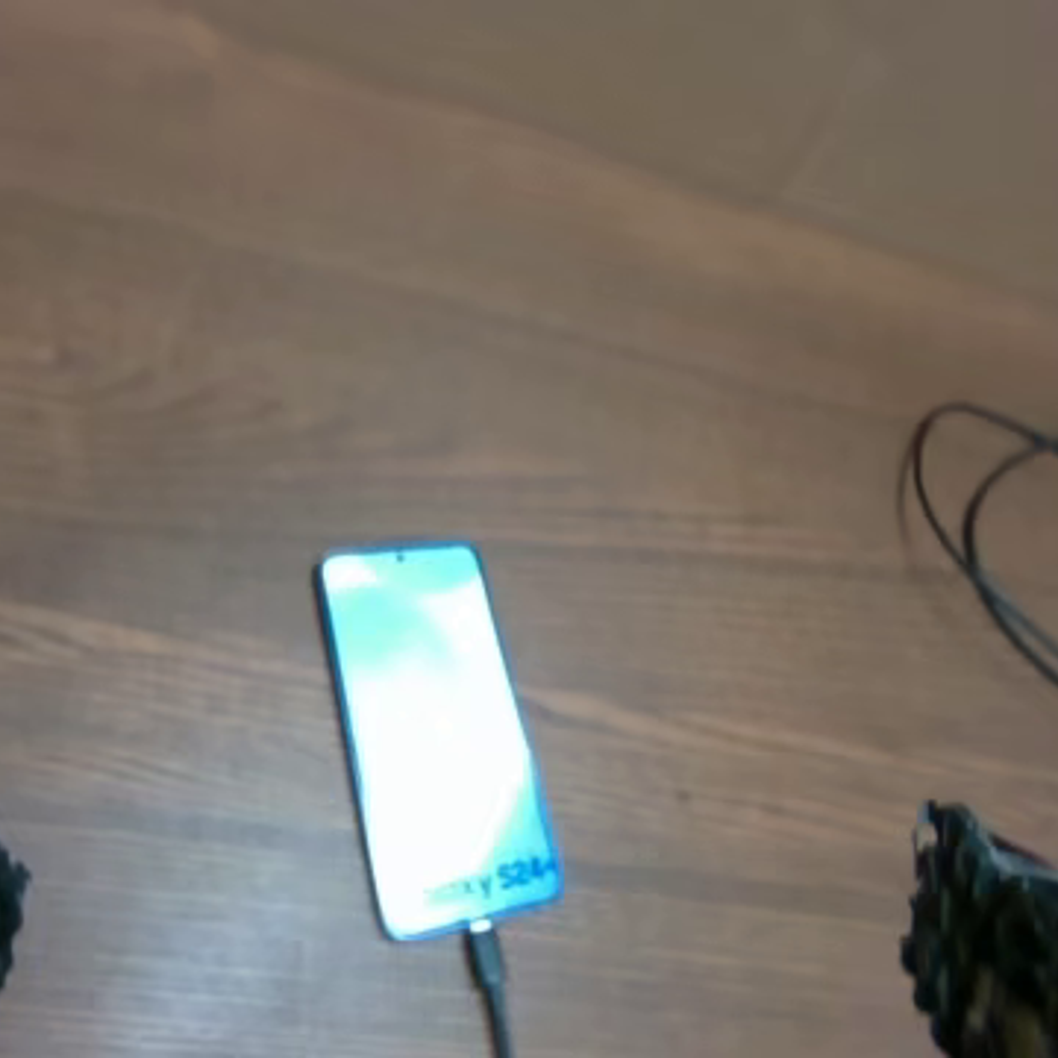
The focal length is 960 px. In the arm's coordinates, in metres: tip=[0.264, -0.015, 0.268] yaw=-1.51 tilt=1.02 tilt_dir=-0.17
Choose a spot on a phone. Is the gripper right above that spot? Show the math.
Phone: pixel (454, 806)
Spot straight below the gripper: (175, 1016)
Error right in the picture ~ 0.094 m
Error up in the picture ~ 0.077 m
Picture right, in the arm's axes = (cos(yaw), sin(yaw)) = (cos(-1.51), sin(-1.51)) = (0.061, -0.998)
Picture up, in the arm's axes = (-sin(yaw), cos(yaw)) = (0.998, 0.061)
Move = error right * picture right + error up * picture up = 0.094 * (0.061, -0.998) + 0.077 * (0.998, 0.061) = (0.083, -0.089) m
Goal = tip + move = (0.264, -0.015) + (0.083, -0.089) = (0.347, -0.104) m
Distance to move = sqrt(0.083**2 + (-0.089)**2) = 0.122 m
Lined up (within 0.02 m)? 0.122 >= 0.02, so no
